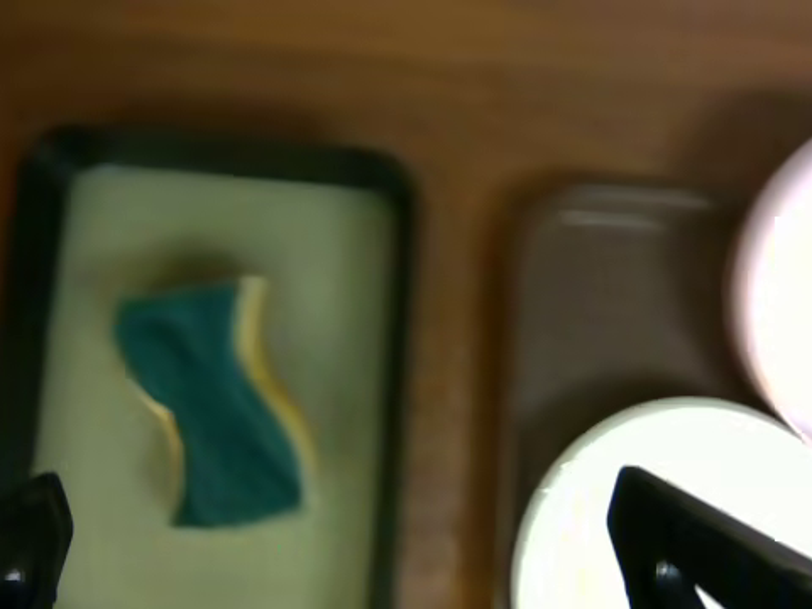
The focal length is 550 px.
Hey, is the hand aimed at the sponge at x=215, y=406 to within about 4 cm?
no
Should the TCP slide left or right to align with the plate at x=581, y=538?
right
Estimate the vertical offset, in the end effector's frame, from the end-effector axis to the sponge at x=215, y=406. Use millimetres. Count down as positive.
81
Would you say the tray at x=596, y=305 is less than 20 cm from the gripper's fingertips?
no
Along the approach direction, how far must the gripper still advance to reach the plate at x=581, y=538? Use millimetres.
135
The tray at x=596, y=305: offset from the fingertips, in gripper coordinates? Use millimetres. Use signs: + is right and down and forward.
(139, 60, 200)
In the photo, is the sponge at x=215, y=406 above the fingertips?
yes
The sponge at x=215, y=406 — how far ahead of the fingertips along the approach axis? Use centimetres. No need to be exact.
14
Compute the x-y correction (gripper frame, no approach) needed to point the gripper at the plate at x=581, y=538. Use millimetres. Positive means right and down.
(126, 166)
